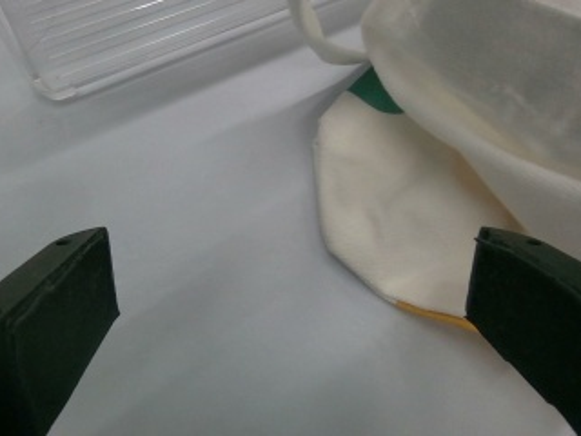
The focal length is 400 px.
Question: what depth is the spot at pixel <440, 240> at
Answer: Estimated at 6.2 in.

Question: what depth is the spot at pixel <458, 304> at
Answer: Estimated at 5.9 in.

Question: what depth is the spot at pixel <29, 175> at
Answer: Estimated at 5.5 in.

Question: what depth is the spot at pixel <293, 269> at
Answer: Estimated at 6.0 in.

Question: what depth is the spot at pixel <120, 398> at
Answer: Estimated at 4.9 in.

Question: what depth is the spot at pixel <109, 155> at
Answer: Estimated at 5.9 in.

